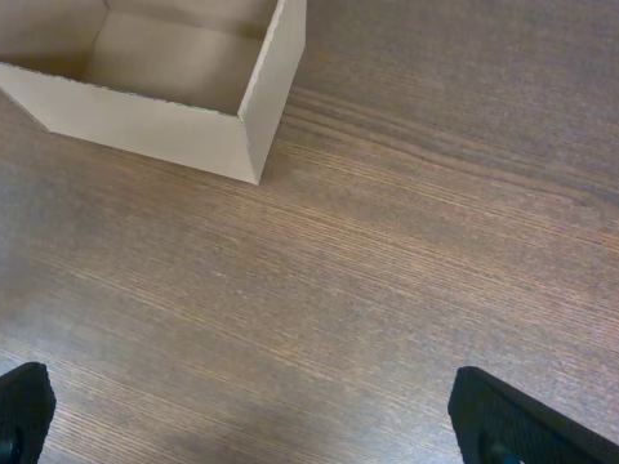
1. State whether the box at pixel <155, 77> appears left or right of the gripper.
To reach the box at pixel <155, 77>, the hand has to go left.
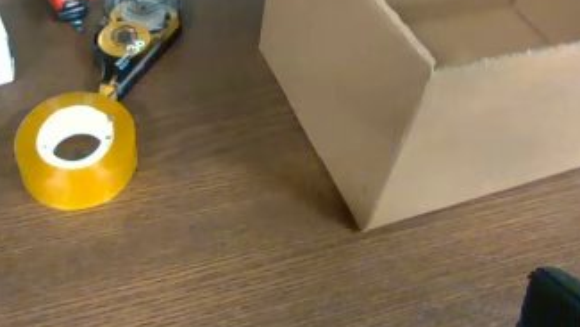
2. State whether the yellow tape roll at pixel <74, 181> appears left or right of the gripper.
To reach the yellow tape roll at pixel <74, 181>, the hand has to go left.
